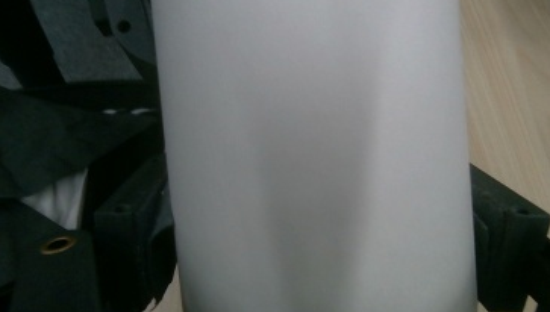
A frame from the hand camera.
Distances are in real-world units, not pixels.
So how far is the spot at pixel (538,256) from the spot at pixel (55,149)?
They're about 324 millimetres apart.
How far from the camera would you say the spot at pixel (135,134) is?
Estimated at 315 millimetres.
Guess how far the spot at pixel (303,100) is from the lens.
55 millimetres, roughly.
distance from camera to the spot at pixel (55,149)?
Depth: 280 millimetres.
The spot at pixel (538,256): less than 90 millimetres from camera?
yes
